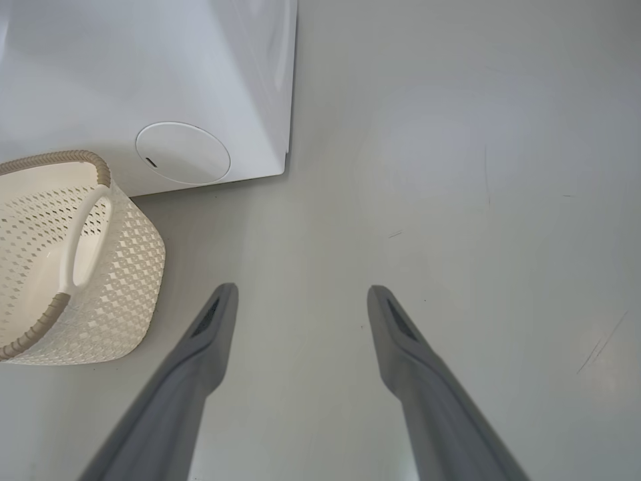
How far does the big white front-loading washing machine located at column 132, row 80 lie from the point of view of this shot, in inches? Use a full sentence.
From where the picture was taken, the big white front-loading washing machine located at column 132, row 80 is about 11.1 inches away.
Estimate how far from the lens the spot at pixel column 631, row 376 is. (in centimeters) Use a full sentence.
The camera sees the spot at pixel column 631, row 376 at a depth of 27.2 centimeters.
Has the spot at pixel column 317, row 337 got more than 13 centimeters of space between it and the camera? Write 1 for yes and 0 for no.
1
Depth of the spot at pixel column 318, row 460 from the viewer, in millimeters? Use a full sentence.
The distance between the lens and the spot at pixel column 318, row 460 is 287 millimeters.
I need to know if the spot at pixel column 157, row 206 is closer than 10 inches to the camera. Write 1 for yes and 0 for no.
0
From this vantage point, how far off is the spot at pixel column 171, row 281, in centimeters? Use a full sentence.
The camera is separated from the spot at pixel column 171, row 281 by 40.2 centimeters.
